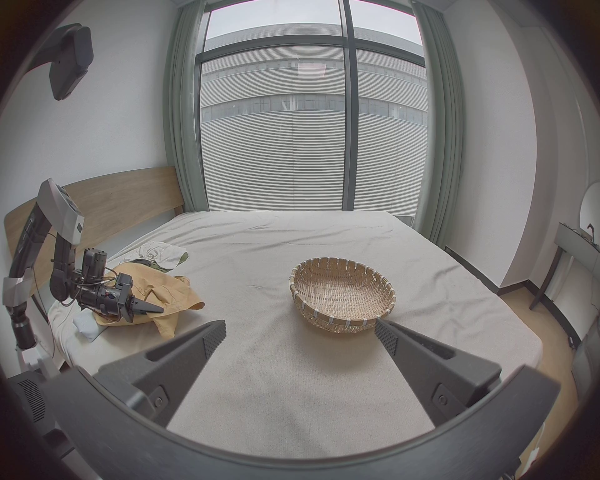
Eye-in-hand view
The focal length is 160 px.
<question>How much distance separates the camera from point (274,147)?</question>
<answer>It's 131 cm away.</answer>
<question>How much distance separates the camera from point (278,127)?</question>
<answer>It's 124 cm away.</answer>
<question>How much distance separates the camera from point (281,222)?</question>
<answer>It's 108 cm away.</answer>
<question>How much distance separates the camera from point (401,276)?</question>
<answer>It's 52 cm away.</answer>
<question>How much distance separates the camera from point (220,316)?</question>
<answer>It's 39 cm away.</answer>
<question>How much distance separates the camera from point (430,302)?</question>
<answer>It's 39 cm away.</answer>
